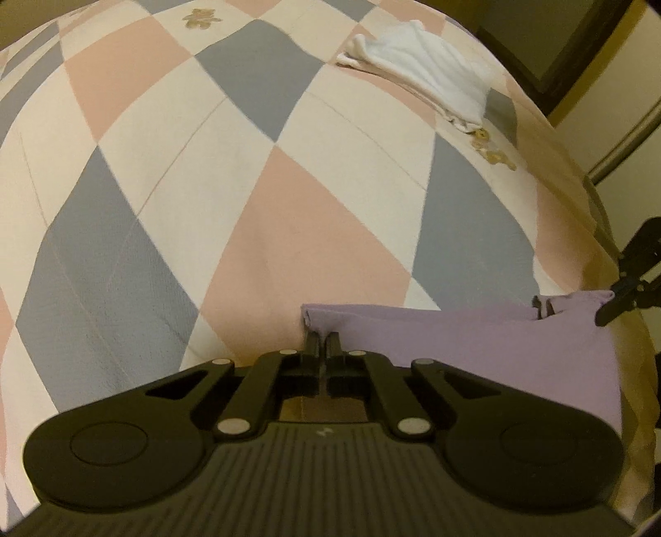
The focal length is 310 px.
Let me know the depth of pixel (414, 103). Roughly 250 mm from the viewpoint.
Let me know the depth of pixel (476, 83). Roughly 310 mm from the viewpoint.
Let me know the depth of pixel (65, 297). Roughly 134 mm from the viewpoint.
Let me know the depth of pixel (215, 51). Roughly 241 mm from the viewpoint.
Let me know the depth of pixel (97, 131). Roughly 162 mm from the viewpoint.
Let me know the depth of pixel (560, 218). Roughly 247 mm from the viewpoint.
